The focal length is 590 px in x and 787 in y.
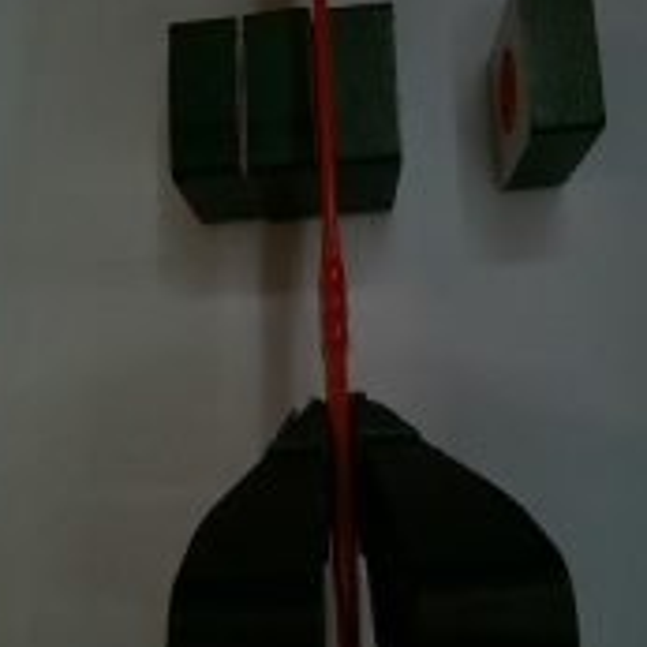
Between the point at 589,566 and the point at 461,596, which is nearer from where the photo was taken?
the point at 461,596

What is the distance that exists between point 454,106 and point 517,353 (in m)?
0.068

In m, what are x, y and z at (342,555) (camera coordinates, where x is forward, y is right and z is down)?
(0.112, 0.004, 0.033)

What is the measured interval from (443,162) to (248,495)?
138mm

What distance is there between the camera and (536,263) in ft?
0.646

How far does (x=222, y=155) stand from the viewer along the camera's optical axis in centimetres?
16.8

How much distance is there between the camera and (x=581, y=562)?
0.600ft

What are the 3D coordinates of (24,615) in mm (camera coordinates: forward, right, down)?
(192, -101, 74)

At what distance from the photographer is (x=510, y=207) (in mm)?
200

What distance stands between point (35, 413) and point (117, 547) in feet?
0.152

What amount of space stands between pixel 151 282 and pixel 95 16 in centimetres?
8.2

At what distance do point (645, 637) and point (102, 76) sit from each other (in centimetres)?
23.3

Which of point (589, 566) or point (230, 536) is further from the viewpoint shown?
point (589, 566)

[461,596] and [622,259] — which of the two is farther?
[622,259]

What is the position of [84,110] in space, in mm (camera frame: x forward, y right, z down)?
(215, -89, -59)

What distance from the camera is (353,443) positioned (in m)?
0.113

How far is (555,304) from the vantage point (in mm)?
195

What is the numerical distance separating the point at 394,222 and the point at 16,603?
16.1 cm

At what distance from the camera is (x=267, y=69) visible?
17.0cm

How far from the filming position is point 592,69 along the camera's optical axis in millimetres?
165

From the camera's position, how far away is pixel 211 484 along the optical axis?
19.4cm
